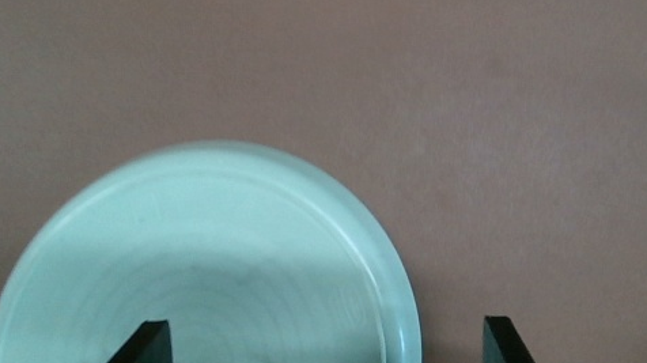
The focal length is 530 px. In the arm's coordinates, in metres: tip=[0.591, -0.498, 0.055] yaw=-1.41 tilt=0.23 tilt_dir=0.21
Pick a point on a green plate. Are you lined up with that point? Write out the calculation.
Green plate: at (216, 292)
Going straight down, the gripper lands at: (338, 304)
Gap right in the image ≈ -0.048 m
Gap up in the image ≈ 0.004 m
Image right, in the arm's axes = (cos(yaw), sin(yaw)) = (cos(-1.41), sin(-1.41)) = (0.160, -0.987)
Image up, in the arm's axes = (-sin(yaw), cos(yaw)) = (0.987, 0.160)
Move = gap right * image right + gap up * image up = -0.048 * (0.160, -0.987) + 0.004 * (0.987, 0.160) = (-0.004, 0.048) m
Target = tip + move = (0.591, -0.498) + (-0.004, 0.048) = (0.587, -0.450) m
Distance to move = sqrt((-0.004)^2 + 0.048^2) = 0.048 m
Lined up (within 0.02 m)? 0.048 >= 0.02, so no
